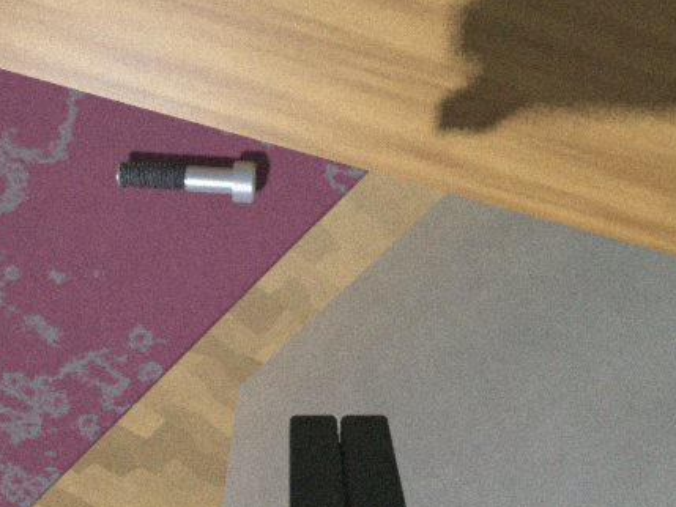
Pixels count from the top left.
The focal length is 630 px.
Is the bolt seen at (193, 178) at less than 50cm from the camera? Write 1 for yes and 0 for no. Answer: 1
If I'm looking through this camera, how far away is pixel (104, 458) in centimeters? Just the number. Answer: 123.2
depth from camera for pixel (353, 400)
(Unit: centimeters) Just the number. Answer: 83.0
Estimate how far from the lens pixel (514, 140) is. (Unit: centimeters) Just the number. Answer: 24.0
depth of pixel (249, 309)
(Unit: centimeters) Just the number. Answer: 110.7
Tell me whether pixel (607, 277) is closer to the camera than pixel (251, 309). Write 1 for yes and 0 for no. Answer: 1
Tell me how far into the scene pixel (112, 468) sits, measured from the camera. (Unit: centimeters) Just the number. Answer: 124.3
